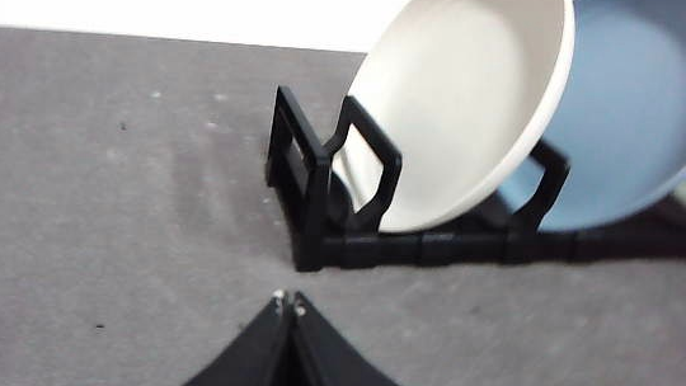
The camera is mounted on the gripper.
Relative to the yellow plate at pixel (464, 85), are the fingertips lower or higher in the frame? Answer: lower
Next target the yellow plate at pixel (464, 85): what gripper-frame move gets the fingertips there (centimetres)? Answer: 12.1 centimeters right, 0.3 centimeters up, 28.6 centimeters forward
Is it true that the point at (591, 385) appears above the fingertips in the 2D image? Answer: no
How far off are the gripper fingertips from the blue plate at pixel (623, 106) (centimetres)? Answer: 38.0 centimeters
